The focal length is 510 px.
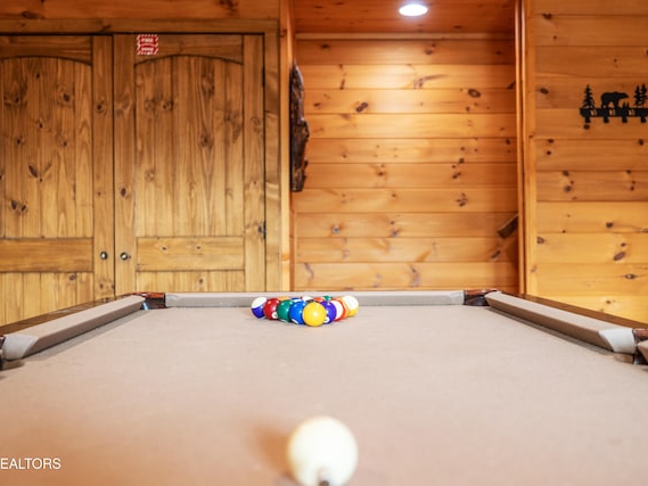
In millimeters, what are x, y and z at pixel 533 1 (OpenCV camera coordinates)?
(1187, -1368, 2912)

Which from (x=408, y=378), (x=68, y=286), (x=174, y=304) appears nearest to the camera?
(x=408, y=378)

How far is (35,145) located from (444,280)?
273 centimetres

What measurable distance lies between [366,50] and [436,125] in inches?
28.9

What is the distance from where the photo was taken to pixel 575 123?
116 inches

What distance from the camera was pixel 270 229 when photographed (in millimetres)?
2888

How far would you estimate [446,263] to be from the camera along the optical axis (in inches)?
145

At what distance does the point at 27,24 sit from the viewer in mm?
2830

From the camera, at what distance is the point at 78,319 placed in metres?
1.25

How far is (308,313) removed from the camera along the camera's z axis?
4.64 ft

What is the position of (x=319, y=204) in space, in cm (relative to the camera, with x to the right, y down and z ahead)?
(-3, -28, 365)

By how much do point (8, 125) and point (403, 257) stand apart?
2.58 meters

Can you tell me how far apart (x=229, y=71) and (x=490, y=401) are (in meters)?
2.57

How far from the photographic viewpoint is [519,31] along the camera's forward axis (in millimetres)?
2986

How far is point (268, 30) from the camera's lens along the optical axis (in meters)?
2.87

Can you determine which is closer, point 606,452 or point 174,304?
point 606,452

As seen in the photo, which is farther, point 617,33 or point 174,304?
point 617,33

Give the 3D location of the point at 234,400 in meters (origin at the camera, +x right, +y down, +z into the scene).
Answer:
(-0.13, 0.23, 0.74)

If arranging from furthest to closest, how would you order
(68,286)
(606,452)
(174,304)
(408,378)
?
1. (68,286)
2. (174,304)
3. (408,378)
4. (606,452)

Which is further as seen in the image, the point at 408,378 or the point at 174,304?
the point at 174,304

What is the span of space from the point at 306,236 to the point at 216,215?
91cm

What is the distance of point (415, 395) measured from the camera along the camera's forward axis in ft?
2.49

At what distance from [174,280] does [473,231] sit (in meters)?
2.09
